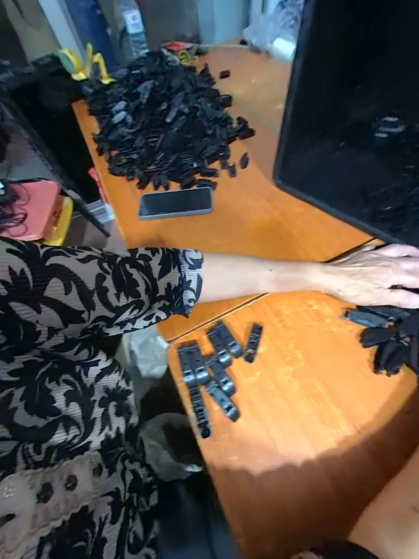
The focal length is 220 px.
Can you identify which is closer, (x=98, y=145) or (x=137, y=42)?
(x=98, y=145)

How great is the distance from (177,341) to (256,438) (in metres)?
0.160

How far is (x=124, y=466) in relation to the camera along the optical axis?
25.6 centimetres

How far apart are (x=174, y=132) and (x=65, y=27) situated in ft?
1.901

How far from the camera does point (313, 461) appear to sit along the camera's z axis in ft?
0.809

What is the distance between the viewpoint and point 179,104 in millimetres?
566

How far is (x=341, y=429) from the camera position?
0.858ft

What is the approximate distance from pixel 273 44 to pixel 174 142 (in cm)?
82.0

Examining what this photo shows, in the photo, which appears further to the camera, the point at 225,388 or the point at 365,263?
the point at 365,263

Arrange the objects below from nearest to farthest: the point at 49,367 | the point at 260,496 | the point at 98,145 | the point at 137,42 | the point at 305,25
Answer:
the point at 49,367
the point at 260,496
the point at 305,25
the point at 98,145
the point at 137,42

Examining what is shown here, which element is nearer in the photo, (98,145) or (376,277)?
(376,277)

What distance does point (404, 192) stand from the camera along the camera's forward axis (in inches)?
15.77

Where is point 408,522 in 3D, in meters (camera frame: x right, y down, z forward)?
(0.161, 0.197, 0.175)

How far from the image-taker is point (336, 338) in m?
0.314

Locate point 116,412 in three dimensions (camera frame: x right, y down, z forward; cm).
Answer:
(-11.6, 16.7, 27.1)

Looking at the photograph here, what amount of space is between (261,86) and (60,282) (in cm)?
100.7

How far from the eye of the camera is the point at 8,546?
0.124 meters

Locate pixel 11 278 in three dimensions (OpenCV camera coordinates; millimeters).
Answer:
(-152, -1, 165)

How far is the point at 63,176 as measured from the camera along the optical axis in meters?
1.415

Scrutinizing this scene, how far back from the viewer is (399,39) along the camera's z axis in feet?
0.982

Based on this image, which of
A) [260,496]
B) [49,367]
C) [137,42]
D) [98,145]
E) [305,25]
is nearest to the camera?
[49,367]

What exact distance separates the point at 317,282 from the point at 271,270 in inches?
2.73

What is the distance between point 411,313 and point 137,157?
0.646 metres
